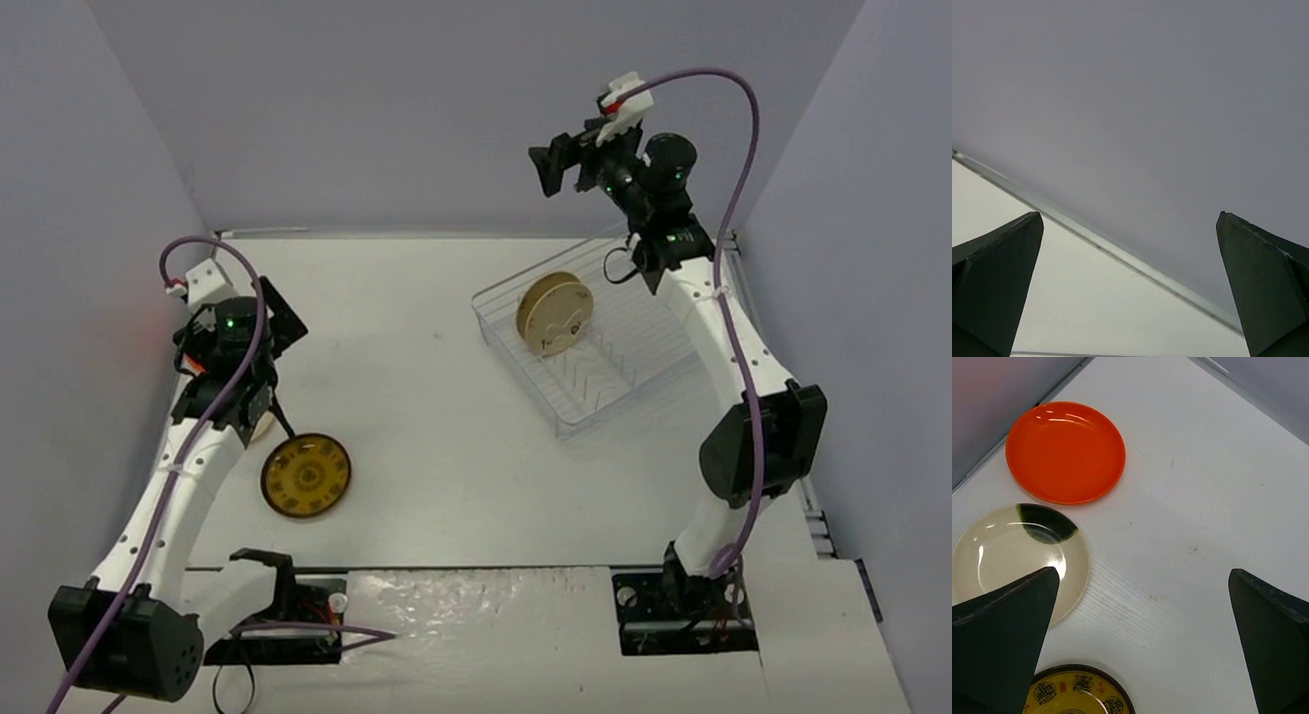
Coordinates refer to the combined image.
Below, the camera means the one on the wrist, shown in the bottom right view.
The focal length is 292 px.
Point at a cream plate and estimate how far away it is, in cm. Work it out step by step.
Pixel: (1008, 558)
Endpoints: (956, 543), (1089, 576)
Apparent span = √((1089 − 956)² + (576 − 543)²) = 137 px
True span ≈ 15.1 cm
Distance from the camera = focal length × true span ÷ apparent span = 292 × 15.1 ÷ 137 = 32.2 cm
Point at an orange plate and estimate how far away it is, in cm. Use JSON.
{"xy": [1065, 452], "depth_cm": 38.9}
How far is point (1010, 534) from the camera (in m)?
0.346
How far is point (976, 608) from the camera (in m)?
0.089
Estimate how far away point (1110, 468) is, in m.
0.396
